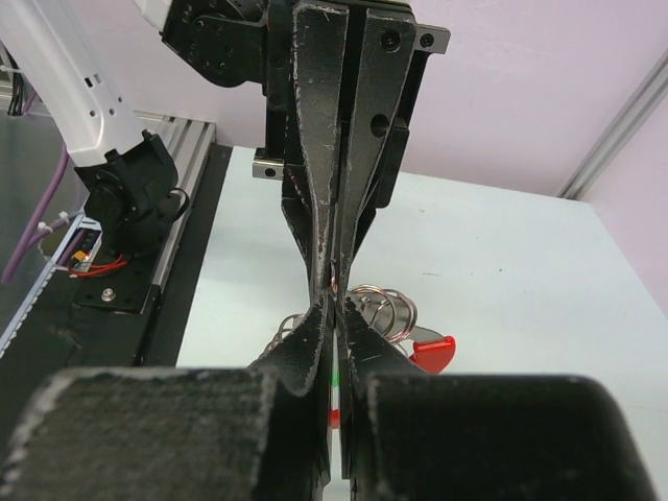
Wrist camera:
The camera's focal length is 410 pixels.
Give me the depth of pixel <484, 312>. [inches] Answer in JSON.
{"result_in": 22.0}

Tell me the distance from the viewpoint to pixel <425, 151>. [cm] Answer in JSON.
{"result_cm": 77.4}

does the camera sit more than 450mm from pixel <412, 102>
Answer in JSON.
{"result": false}

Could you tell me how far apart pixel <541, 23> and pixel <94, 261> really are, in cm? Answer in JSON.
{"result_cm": 70.9}

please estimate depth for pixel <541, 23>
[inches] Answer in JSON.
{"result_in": 24.2}

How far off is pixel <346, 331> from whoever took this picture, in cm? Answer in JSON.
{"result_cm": 10.3}

